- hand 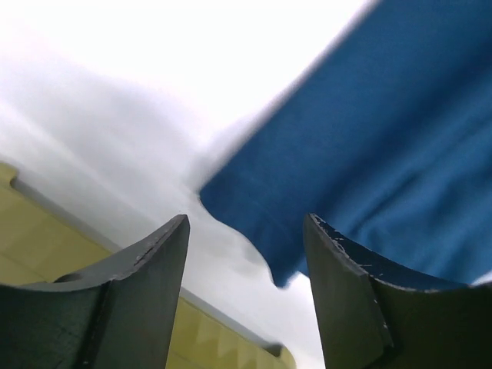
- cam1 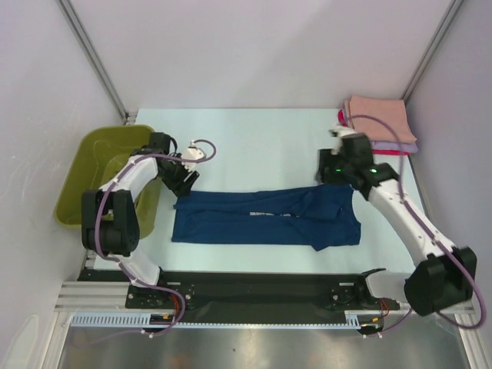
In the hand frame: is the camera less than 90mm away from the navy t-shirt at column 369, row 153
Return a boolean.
False
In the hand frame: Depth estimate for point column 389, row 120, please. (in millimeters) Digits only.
170
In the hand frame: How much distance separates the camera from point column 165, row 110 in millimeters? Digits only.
181
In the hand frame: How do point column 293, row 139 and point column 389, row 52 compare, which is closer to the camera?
point column 389, row 52
